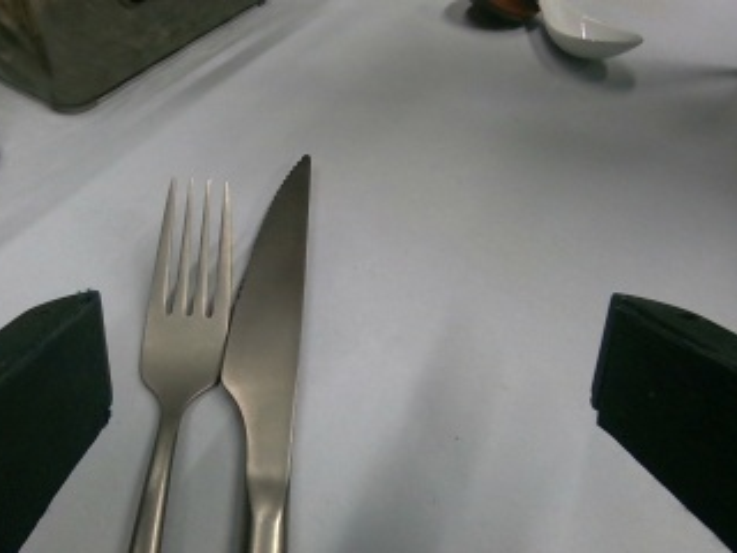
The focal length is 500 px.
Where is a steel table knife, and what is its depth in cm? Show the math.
Pixel: (261, 362)
Edges: (225, 350), (297, 356)
Size in pixels = √((297 − 225)² + (356 − 350)²) = 72 px
Real size ≈ 2.0 cm
Distance from the camera = focal length × real size / size in pixels = 500 × 2.0 / 72 = 13.9 cm
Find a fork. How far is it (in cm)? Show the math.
Pixel: (185, 330)
Edges: (142, 362), (217, 372)
Size in pixels = √((217 − 142)² + (372 − 362)²) = 76 px
Real size ≈ 2.1 cm
Distance from the camera = focal length × real size / size in pixels = 500 × 2.1 / 76 = 13.8 cm
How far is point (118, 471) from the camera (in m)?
0.121
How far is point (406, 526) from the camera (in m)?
0.121
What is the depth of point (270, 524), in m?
0.115
